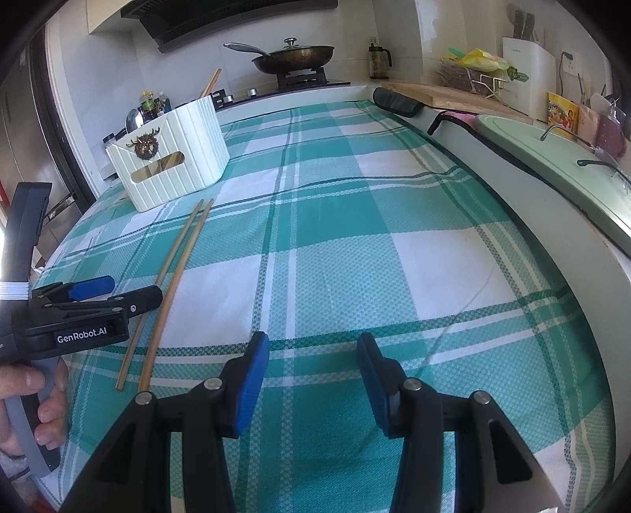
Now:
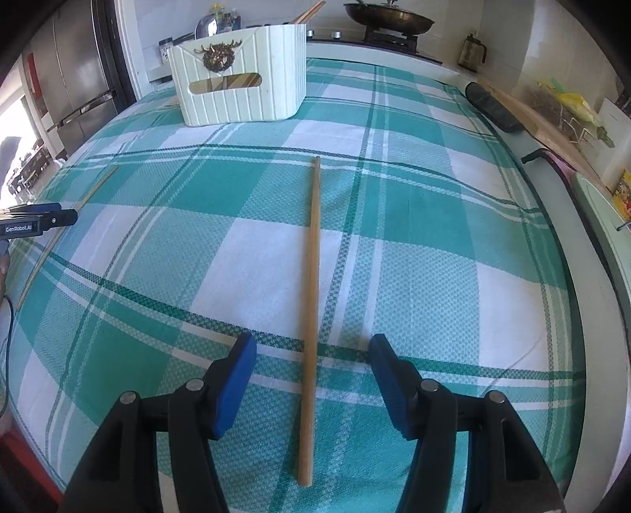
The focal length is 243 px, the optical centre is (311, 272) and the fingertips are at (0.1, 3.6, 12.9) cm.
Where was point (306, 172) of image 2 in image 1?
[231, 220]
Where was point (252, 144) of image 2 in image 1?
[189, 212]
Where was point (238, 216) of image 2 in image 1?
[184, 270]
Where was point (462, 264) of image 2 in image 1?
[374, 241]
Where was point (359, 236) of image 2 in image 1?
[276, 253]
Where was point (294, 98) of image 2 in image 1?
[216, 163]
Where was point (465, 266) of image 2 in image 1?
[378, 241]
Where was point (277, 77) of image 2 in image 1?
[195, 150]
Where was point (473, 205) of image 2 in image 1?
[383, 190]
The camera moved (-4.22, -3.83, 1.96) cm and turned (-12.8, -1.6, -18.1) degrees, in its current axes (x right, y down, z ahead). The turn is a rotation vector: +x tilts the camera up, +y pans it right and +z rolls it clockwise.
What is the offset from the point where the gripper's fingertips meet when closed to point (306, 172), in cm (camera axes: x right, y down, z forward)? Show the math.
Match in image 1: (231, 220)
Lens distortion: too large to triangulate
Estimated depth ~ 19.2 cm
Right of the camera ~ -0.4 cm
Down from the camera ~ -8.4 cm
From the fingertips = (right, down, depth) - fingertips = (-0.4, -8.4, 19.2) - (0.1, 3.6, 12.9) = (-0.5, -12.0, 6.3) cm
Would closing now pinch that exact spot? no
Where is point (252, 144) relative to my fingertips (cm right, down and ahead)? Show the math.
Match in image 1: (189, 212)
Lens distortion: too large to triangulate
Estimated depth ~ 21.9 cm
Right of the camera ~ -6.1 cm
Down from the camera ~ -13.1 cm
From the fingertips = (right, down, depth) - fingertips = (-6.1, -13.1, 21.9) - (0.1, 3.6, 12.9) = (-6.2, -16.7, 9.0) cm
Would closing now pinch that exact spot? no
